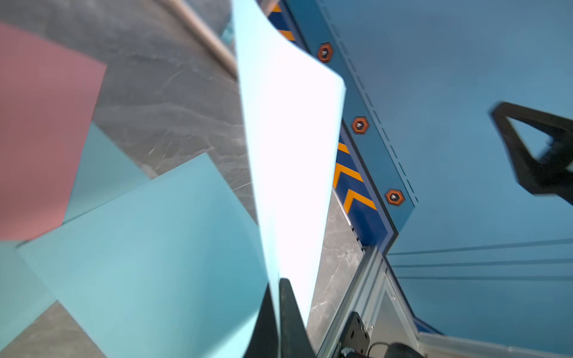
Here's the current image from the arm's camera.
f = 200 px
Operator: From the camera, how far is the point at [367, 115]? Use millimetres.
Robot: The point at [367, 115] sits about 503 mm away.
Operator: How far off is the point at [423, 159] from whoever took this picture? Use millimetres.
Robot: Somewhere near 459 mm.
Operator: camera distance: the point at [393, 54] less than the point at [45, 128]? Answer yes or no.
Robot: No
Operator: Determine the distance from the point at [45, 128] to the point at [393, 54]. Use millimetres.
Robot: Roughly 579 mm.
Operator: I'd like the distance from the camera to the point at [363, 96]. Use millimetres.
Robot: Depth: 497 mm.
